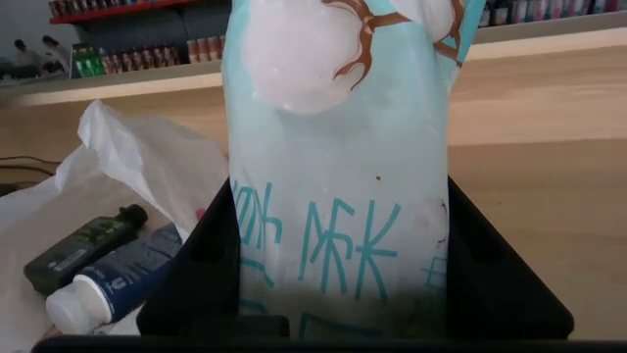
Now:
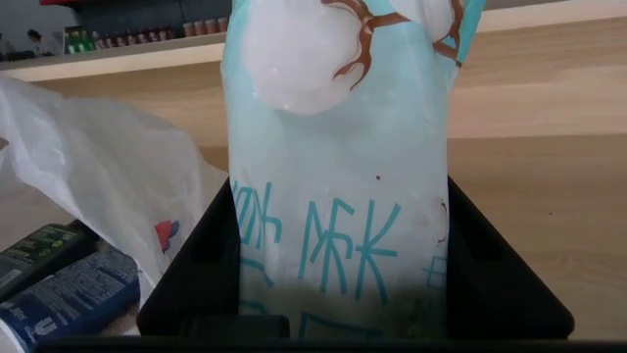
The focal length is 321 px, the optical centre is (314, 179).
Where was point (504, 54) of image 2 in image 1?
[465, 80]
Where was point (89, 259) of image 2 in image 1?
[139, 240]
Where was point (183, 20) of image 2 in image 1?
[186, 37]
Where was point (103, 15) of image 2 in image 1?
[109, 32]
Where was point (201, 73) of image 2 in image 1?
[216, 93]
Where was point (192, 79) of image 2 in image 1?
[208, 99]
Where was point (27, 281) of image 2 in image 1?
[93, 257]
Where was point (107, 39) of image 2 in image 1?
[113, 55]
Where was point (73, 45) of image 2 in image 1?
[81, 61]
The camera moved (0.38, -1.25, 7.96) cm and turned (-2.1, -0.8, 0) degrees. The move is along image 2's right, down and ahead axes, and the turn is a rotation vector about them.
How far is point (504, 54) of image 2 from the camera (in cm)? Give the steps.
In image 1: (465, 80)
Lens distortion: small
Without the rotation = (465, 80) rotated by (2.1, 0.8, 0) degrees = (472, 66)
Parallax in x = 472 - 504 = -32 px
Pixels from centre = 472 - 314 = 158 px
Depth = (focal length · move right - pixels from centre · move ahead) / parallax = (321 · 0.38 - 158 · 7.96) / (-32) = (121.98 - 1257.68) / (-32) = -1135.7 / (-32) = 35.5 cm
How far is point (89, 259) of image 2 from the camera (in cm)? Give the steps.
In image 1: (139, 240)
Lens distortion: small
Without the rotation = (139, 240) rotated by (2.1, 0.8, 0) degrees = (146, 227)
Parallax in x = 146 - 89 = 57 px
Pixels from centre = 146 - 314 = -168 px
Depth = (focal length · move right - pixels from centre · move ahead) / parallax = (321 · 0.38 - (-168) · 7.96) / 57 = (121.98 - (-1337.28)) / 57 = 1459.26 / 57 = 25.6 cm
